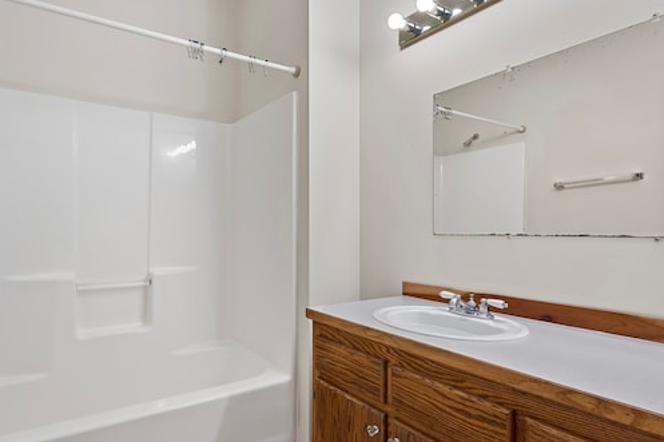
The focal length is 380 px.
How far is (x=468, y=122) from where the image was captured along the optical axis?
165 cm

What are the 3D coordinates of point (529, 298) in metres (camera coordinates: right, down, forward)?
(0.69, 0.28, 1.44)

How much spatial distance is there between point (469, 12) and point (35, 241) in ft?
7.84

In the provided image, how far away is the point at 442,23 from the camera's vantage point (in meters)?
1.71

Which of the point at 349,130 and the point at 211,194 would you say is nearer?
the point at 349,130

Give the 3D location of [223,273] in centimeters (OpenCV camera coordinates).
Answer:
(-77, 36, 259)

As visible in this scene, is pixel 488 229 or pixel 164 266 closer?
pixel 488 229

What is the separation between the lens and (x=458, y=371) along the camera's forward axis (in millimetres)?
1023

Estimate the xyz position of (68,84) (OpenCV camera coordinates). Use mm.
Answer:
(-1575, -813, 2135)

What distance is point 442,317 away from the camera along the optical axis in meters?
1.50

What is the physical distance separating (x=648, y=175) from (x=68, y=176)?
2.54m

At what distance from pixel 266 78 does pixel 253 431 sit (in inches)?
77.8

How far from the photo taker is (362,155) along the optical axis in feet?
7.05

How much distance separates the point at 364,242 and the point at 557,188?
98 cm

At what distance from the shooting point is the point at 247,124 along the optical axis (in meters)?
2.47

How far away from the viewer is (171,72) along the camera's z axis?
2.50 meters

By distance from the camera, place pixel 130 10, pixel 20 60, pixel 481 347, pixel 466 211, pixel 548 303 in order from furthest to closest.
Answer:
pixel 130 10 > pixel 20 60 > pixel 466 211 > pixel 548 303 > pixel 481 347

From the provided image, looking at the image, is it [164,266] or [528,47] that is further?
[164,266]

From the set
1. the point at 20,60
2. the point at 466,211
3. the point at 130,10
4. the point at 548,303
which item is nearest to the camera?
the point at 548,303

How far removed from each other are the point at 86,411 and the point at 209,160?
65.6 inches

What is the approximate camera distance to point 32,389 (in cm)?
186

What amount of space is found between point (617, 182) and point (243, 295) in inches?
77.5

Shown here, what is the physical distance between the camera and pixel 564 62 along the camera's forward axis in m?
1.37
